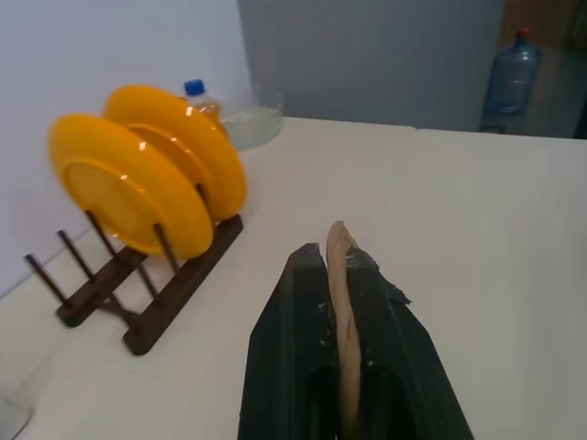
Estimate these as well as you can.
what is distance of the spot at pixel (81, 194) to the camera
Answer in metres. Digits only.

0.371

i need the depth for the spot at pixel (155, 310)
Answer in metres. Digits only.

0.369

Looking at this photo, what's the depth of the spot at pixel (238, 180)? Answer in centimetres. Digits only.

39.6

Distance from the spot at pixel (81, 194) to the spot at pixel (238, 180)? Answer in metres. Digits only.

0.162

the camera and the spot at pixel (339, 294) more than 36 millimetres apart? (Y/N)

Y

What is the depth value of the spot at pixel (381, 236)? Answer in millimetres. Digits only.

430

